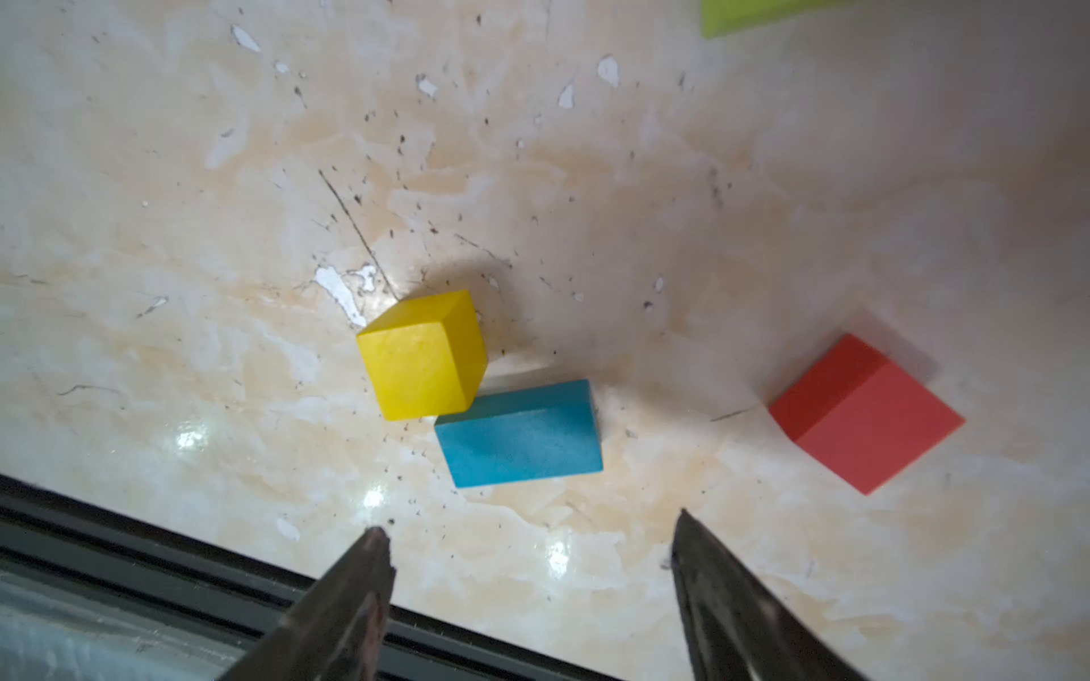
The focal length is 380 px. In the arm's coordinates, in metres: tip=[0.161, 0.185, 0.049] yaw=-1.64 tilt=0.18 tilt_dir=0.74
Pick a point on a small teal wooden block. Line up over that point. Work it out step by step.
Small teal wooden block: at (521, 434)
Going straight down, the gripper lands at: (547, 473)
Offset right in the image ≈ -0.008 m
Offset up in the image ≈ 0.013 m
Image right, in the arm's axes = (cos(yaw), sin(yaw)) = (cos(-1.64), sin(-1.64)) = (-0.069, -0.998)
Image up, in the arm's axes = (-sin(yaw), cos(yaw)) = (0.998, -0.069)
Move = offset right × image right + offset up × image up = -0.008 × (-0.069, -0.998) + 0.013 × (0.998, -0.069) = (0.014, 0.007) m
New position = tip + move = (0.161, 0.185) + (0.014, 0.007) = (0.175, 0.192) m
Length of the move = √(0.014² + 0.007²) = 0.016 m
Lined up before the move (within 0.02 m)? 0.016 < 0.02, so yes
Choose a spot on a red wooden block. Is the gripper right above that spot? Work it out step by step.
Red wooden block: at (864, 413)
Going straight down, the gripper lands at: (547, 473)
Offset right in the image ≈ 0.083 m
Offset up in the image ≈ 0.028 m
Image right, in the arm's axes = (cos(yaw), sin(yaw)) = (cos(-1.64), sin(-1.64)) = (-0.069, -0.998)
Image up, in the arm's axes = (-sin(yaw), cos(yaw)) = (0.998, -0.069)
Move = offset right × image right + offset up × image up = 0.083 × (-0.069, -0.998) + 0.028 × (0.998, -0.069) = (0.022, -0.085) m
New position = tip + move = (0.161, 0.185) + (0.022, -0.085) = (0.183, 0.100) m
Length of the move = √(0.022² + (-0.085)²) = 0.088 m
Lined up (within 0.02 m)? 0.088 ≥ 0.02, so no
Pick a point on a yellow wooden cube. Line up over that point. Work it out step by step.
Yellow wooden cube: at (421, 353)
Going straight down, the gripper lands at: (547, 473)
Offset right in the image ≈ -0.032 m
Offset up in the image ≈ 0.042 m
Image right, in the arm's axes = (cos(yaw), sin(yaw)) = (cos(-1.64), sin(-1.64)) = (-0.069, -0.998)
Image up, in the arm's axes = (-sin(yaw), cos(yaw)) = (0.998, -0.069)
Move = offset right × image right + offset up × image up = -0.032 × (-0.069, -0.998) + 0.042 × (0.998, -0.069) = (0.044, 0.029) m
New position = tip + move = (0.161, 0.185) + (0.044, 0.029) = (0.205, 0.214) m
Length of the move = √(0.044² + 0.029²) = 0.053 m
Lined up before the move (within 0.02 m)? 0.053 ≥ 0.02, so no
